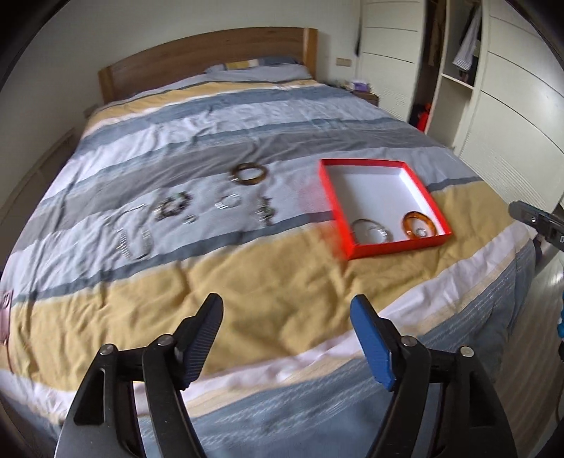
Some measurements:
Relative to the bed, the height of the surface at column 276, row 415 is 1.8 cm.
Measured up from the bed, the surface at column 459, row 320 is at 1.6 cm.
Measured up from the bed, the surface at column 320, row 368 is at 0.0 cm.
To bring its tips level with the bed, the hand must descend 12.5 cm.
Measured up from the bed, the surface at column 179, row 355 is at 17.4 cm.
